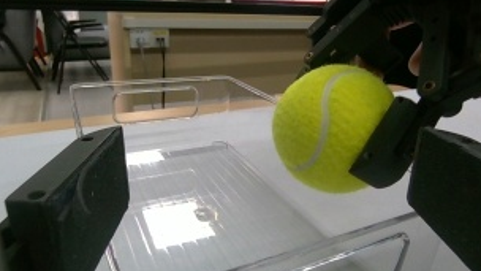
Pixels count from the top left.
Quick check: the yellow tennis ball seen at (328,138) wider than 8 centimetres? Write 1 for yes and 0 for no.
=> 0
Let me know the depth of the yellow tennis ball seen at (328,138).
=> Depth: 157 millimetres.
